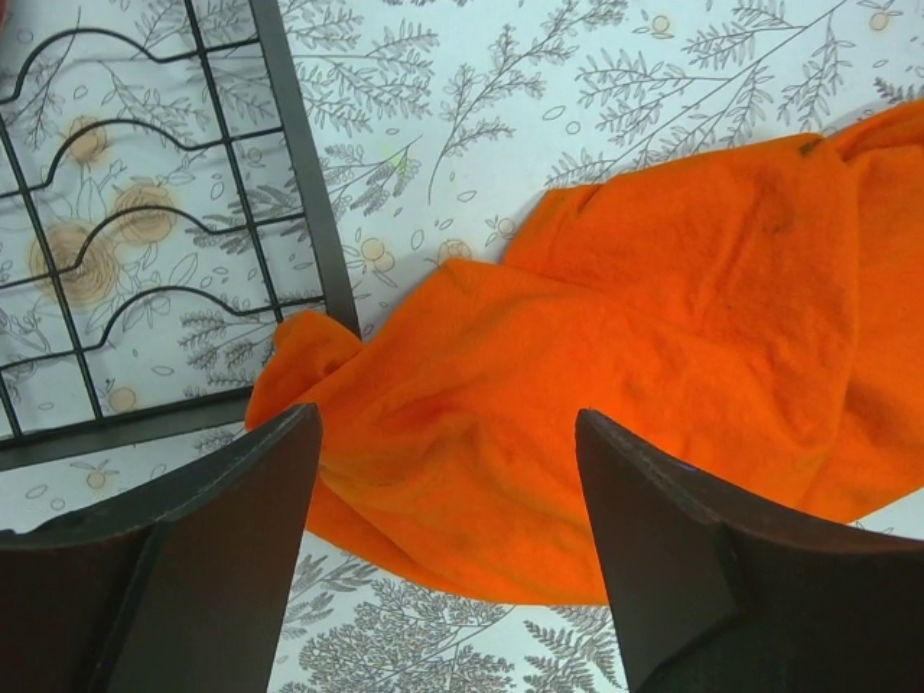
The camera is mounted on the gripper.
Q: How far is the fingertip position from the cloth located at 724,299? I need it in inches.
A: Looks like 6.7in.
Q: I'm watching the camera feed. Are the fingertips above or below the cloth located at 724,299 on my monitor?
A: In the image, the fingertips are below the cloth located at 724,299.
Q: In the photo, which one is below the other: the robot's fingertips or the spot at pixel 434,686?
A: In the photo, the spot at pixel 434,686 is below the robot's fingertips.
